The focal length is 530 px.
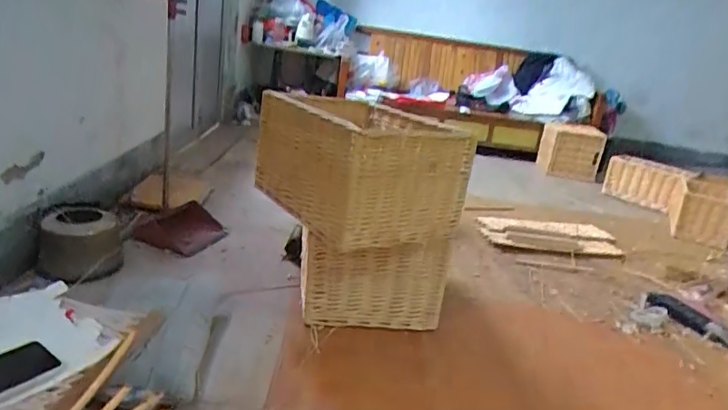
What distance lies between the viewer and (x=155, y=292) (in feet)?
4.105

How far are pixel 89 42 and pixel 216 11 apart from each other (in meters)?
0.524

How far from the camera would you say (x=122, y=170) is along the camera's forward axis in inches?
60.61

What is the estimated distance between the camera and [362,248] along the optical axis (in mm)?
1213

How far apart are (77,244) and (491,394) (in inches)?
45.27

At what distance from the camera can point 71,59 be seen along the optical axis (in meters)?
1.356

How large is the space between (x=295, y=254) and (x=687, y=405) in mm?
1124

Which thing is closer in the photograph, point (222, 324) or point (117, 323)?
point (117, 323)

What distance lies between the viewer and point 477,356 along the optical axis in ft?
4.630

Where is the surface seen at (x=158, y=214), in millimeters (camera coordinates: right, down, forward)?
(-631, 29, 1626)

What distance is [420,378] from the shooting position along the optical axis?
4.552 feet

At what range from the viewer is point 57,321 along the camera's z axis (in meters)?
0.784

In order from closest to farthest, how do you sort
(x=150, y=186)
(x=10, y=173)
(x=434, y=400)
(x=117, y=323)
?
1. (x=117, y=323)
2. (x=10, y=173)
3. (x=434, y=400)
4. (x=150, y=186)

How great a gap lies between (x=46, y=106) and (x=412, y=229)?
1.012 metres

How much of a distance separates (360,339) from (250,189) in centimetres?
75.1

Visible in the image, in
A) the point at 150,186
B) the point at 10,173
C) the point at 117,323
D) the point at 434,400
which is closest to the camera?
the point at 117,323

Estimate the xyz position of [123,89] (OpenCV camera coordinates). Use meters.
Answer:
(-0.631, -0.304, 1.391)

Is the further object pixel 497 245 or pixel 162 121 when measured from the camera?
pixel 497 245

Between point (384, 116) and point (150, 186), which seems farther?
point (150, 186)

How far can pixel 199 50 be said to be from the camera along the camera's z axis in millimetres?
1844

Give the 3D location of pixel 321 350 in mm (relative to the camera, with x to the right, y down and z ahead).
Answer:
(-110, 381, 1386)

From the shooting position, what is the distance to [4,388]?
66.6 centimetres

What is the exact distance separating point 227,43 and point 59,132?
67.0 cm
